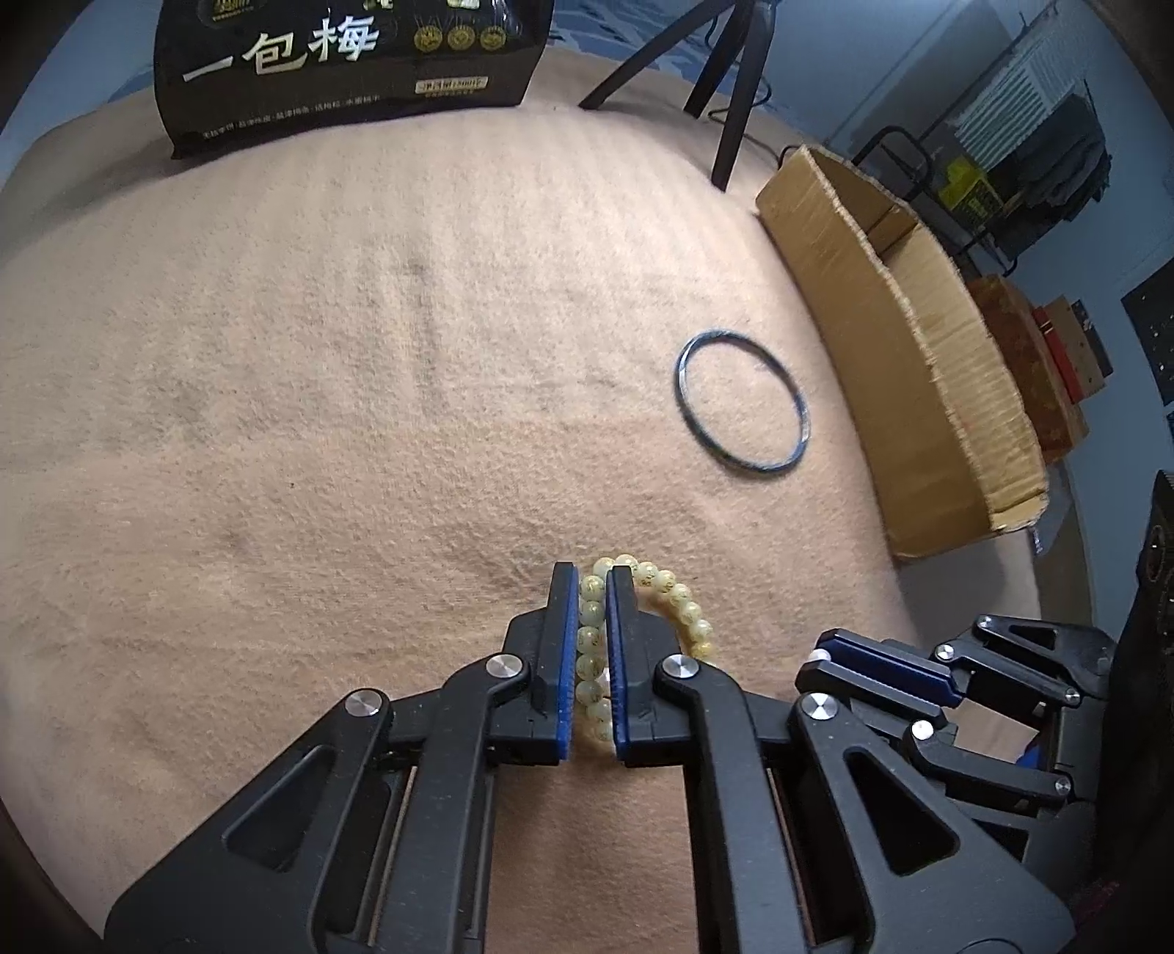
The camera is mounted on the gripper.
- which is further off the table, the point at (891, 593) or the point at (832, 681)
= point at (832, 681)
